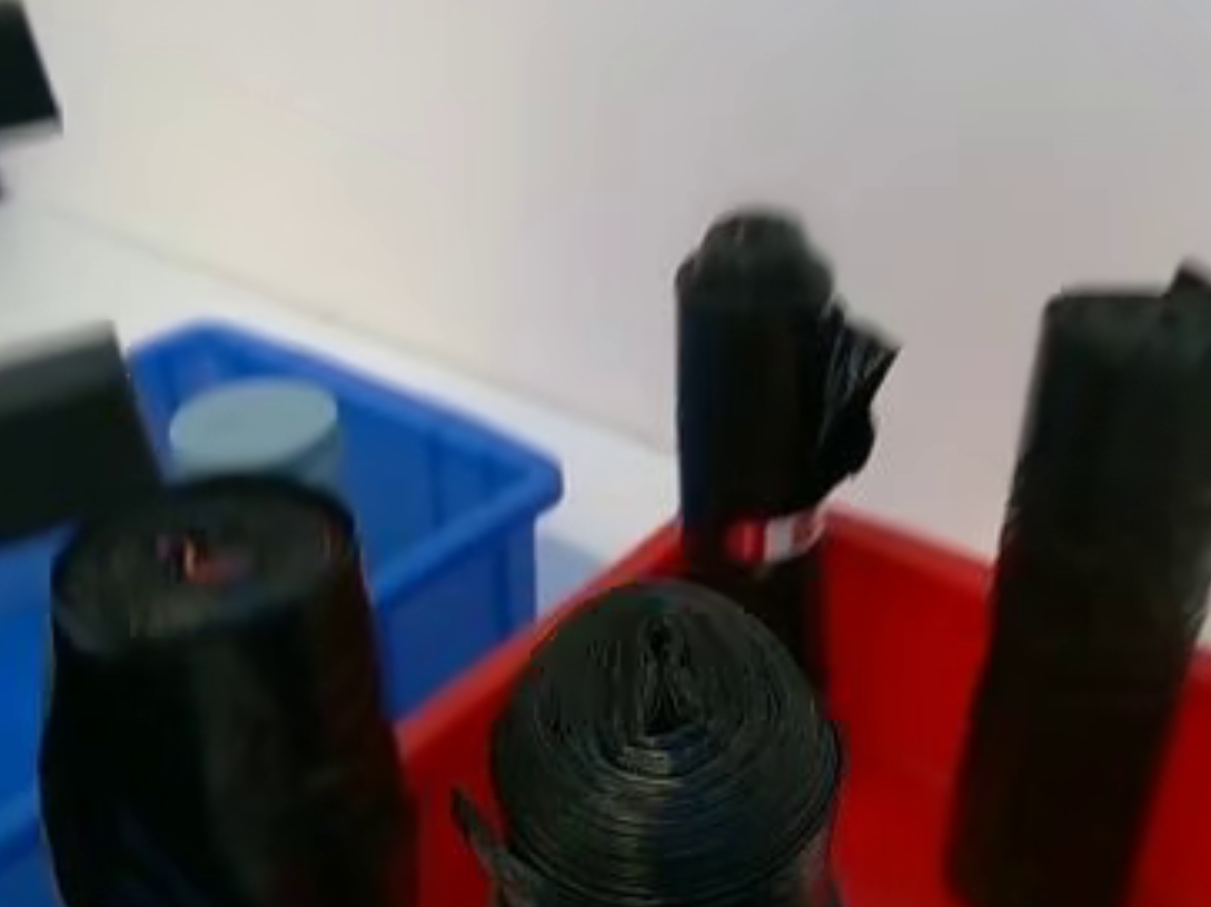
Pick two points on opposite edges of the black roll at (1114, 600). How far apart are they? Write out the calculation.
Real size: about 4.4 cm
Edges: (994, 577), (1204, 618)
Apparent size = sqrt((1204 - 994)^2 + (618 - 577)^2) = 214 px
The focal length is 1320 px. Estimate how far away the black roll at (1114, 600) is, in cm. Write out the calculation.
Depth = focal length * real size / apparent size = 1320 * 4.4 / 214 = 27.1 cm
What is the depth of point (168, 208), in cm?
69.8
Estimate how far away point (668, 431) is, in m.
0.533
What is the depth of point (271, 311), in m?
0.660
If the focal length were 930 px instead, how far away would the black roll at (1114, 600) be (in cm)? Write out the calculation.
Depth = focal length * real size / apparent size = 930 * 4.4 / 214 = 19.1 cm
